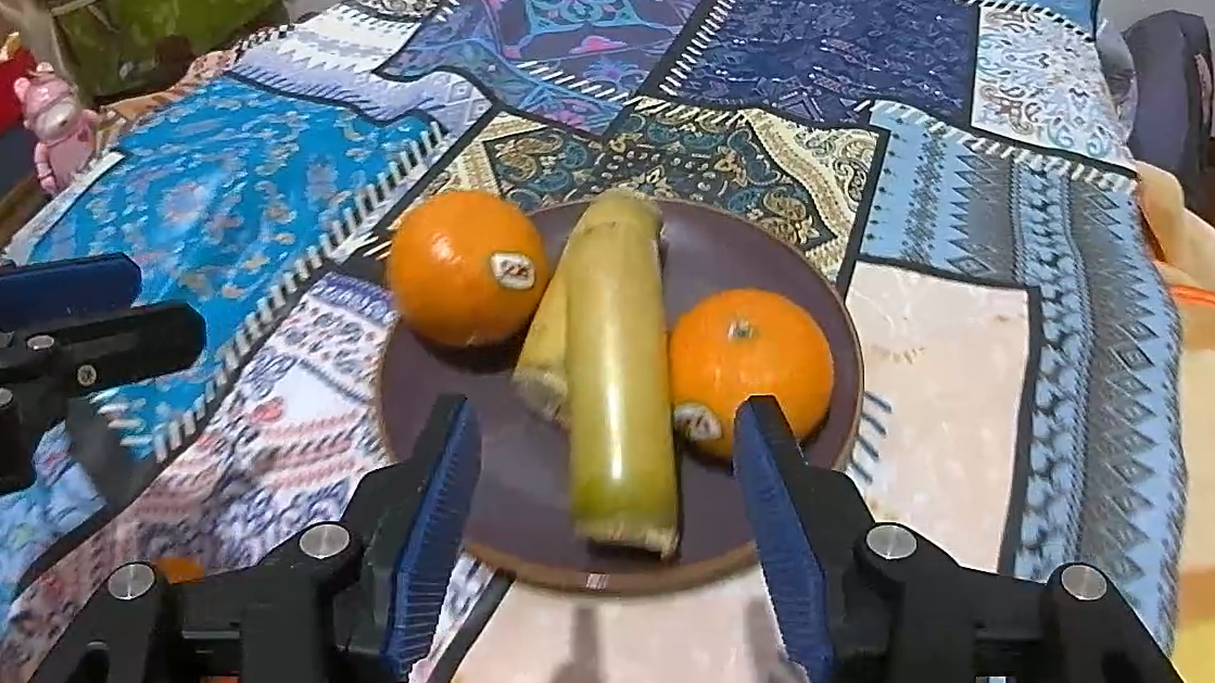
> how wide the orange is? I need it in cm. Just the number.
6.6
> which one closer to camera, the orange or the long cane?
long cane
> Say which is nearer to the lens: the dark round plate or the pink toy.
dark round plate
> What's the distance between the orange at pixel x=465, y=266 and the dark round plate at pixel x=503, y=489? I need it in cm. Just the number.
8.6
